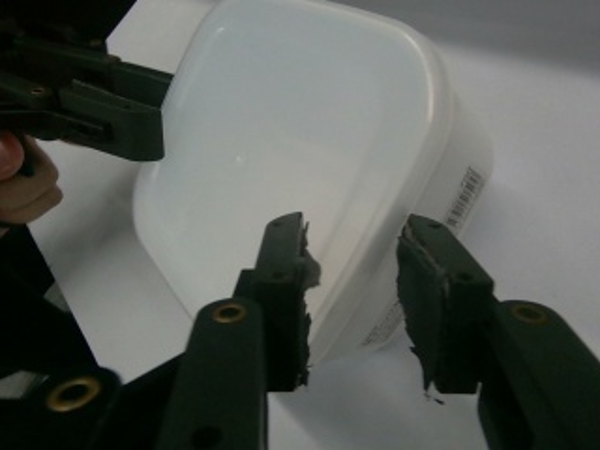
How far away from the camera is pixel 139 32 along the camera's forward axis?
401 millimetres

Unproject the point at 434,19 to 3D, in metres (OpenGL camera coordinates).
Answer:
(0.073, 0.111, -0.216)

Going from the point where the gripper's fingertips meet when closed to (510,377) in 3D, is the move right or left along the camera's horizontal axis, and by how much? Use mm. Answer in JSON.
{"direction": "right", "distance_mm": 18}

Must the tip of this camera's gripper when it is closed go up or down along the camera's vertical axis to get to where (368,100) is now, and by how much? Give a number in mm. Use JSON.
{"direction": "up", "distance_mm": 45}

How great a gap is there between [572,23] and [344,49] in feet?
0.407

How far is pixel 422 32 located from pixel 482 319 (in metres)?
0.193

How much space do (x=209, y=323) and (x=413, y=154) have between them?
0.243ft

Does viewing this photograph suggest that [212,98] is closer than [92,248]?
Yes

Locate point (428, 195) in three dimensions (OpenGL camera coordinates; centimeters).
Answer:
(3.2, 0.7, -10.0)

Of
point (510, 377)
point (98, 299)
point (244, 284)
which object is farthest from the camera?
point (98, 299)

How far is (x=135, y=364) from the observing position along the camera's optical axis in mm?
232

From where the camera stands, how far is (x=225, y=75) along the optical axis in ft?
0.555

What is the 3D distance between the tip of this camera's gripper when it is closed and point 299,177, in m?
0.034

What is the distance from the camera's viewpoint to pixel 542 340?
6.1 centimetres

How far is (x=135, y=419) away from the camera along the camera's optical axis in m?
0.061

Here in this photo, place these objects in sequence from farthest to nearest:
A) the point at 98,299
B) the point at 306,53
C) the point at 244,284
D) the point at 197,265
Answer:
the point at 98,299, the point at 197,265, the point at 306,53, the point at 244,284

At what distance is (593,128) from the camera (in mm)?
153

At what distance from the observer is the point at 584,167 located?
15.0cm

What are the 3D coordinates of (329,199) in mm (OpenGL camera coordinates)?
(8, 7, -113)

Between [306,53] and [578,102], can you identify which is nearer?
[306,53]

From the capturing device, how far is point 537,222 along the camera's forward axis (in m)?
0.152

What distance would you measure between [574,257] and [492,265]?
2.8 cm

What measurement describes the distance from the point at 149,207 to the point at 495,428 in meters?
0.162

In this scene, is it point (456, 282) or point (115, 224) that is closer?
point (456, 282)

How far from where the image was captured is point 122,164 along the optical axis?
32.1cm

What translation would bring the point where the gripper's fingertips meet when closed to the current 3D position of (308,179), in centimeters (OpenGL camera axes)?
(-1.1, 2.0, -1.3)

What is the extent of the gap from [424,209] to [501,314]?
40 millimetres
